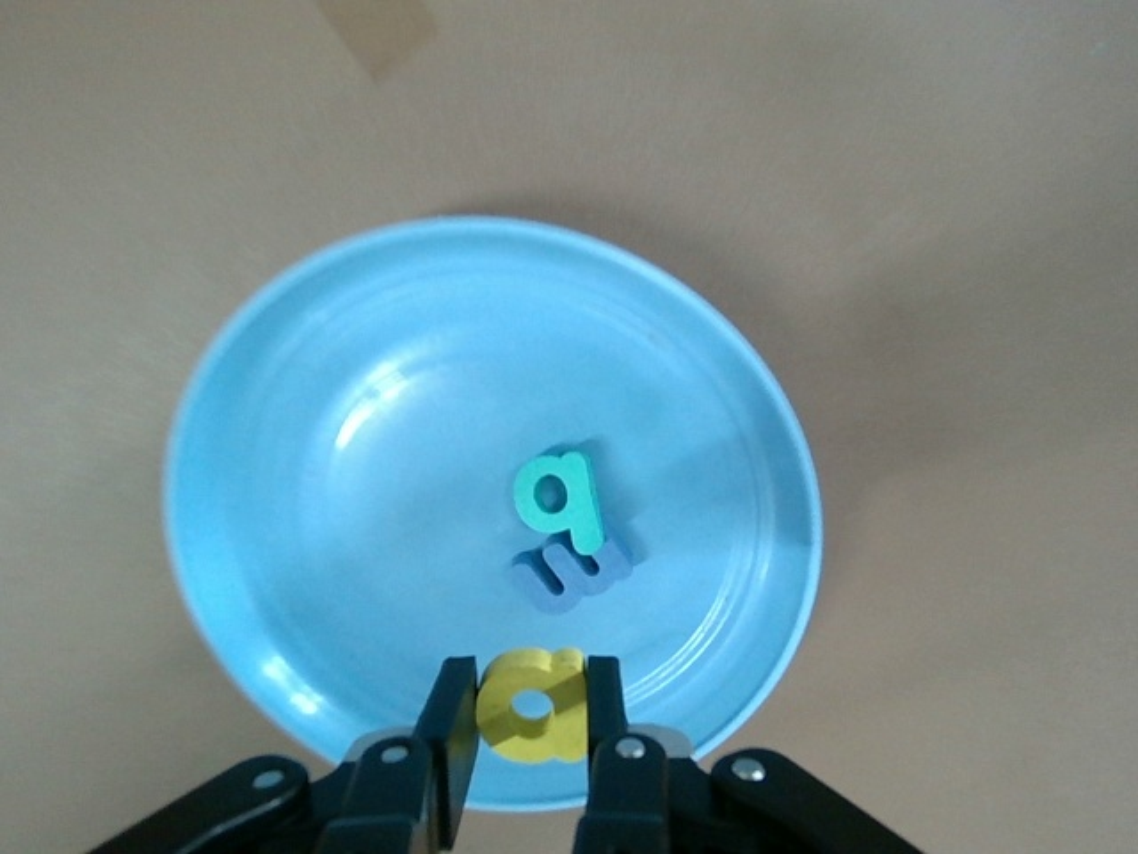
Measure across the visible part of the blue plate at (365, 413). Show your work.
Actual size ≈ 19.1 cm
Edges: (165, 493), (814, 481)
Apparent size = √((814 − 165)² + (493 − 481)²) = 649 px
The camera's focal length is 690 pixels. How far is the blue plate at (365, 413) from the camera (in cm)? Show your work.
Depth = focal length × actual size / apparent size = 690 × 19.1 / 649 = 20.3 cm
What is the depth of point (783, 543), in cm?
20.9
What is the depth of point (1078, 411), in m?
0.21
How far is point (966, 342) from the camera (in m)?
0.20
